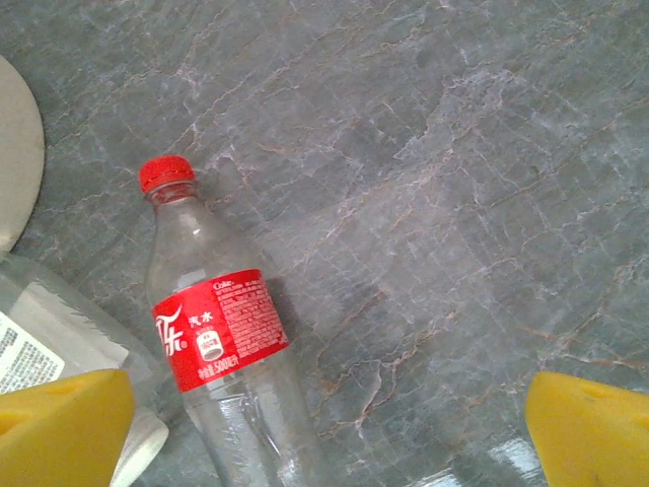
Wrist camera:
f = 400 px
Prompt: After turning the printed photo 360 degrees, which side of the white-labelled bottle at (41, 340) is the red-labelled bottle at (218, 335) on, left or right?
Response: right

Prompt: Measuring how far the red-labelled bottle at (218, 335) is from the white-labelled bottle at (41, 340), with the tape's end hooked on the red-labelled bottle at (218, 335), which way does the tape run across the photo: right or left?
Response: left

